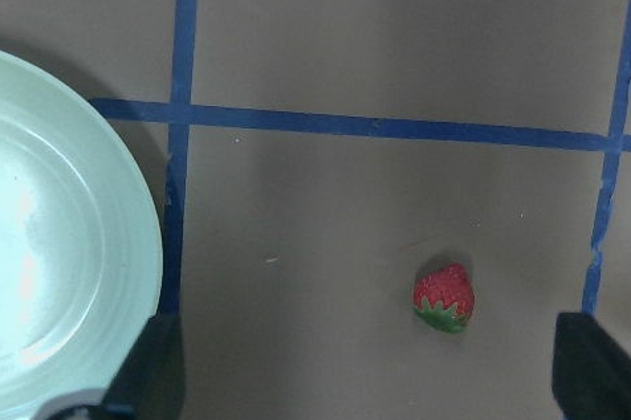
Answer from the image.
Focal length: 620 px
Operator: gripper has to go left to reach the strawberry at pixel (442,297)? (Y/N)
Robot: N
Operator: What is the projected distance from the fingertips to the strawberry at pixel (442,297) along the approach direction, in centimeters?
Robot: 15.3
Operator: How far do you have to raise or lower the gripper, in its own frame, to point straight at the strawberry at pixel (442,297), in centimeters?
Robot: 5.2 down
